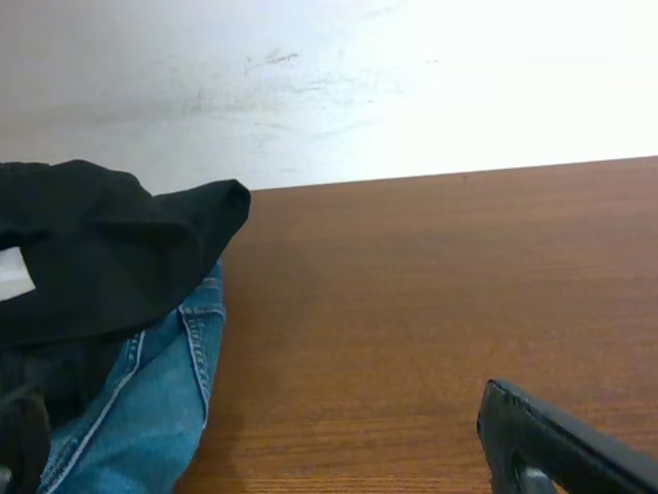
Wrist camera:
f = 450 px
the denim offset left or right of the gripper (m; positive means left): 0.072
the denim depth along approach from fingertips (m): 0.086
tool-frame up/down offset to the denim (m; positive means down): 0.117
